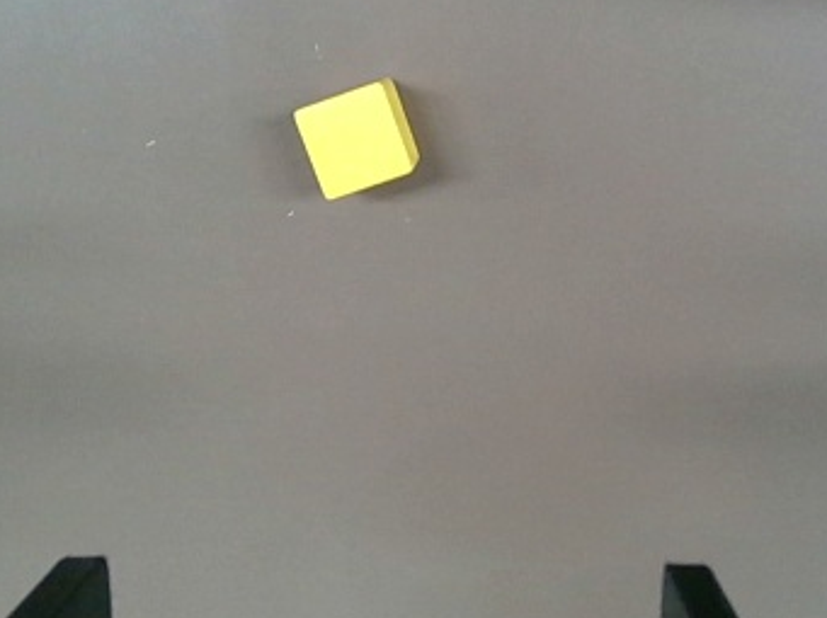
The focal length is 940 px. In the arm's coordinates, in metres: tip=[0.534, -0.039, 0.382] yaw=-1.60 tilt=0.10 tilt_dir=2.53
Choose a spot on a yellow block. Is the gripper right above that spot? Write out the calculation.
Yellow block: pixel (355, 139)
Going straight down, the gripper lands at: (468, 217)
Offset right in the image ≈ -0.055 m
Offset up in the image ≈ 0.049 m
Image right, in the arm's axes = (cos(yaw), sin(yaw)) = (cos(-1.60), sin(-1.60)) = (-0.029, -1.000)
Image up, in the arm's axes = (-sin(yaw), cos(yaw)) = (1.000, -0.029)
Move = offset right * image right + offset up * image up = -0.055 * (-0.029, -1.000) + 0.049 * (1.000, -0.029) = (0.051, 0.054) m
Target = tip + move = (0.534, -0.039) + (0.051, 0.054) = (0.585, 0.015) m
Length of the move = sqrt(0.051^2 + 0.054^2) = 0.074 m
Lined up (within 0.02 m)? 0.074 >= 0.02, so no
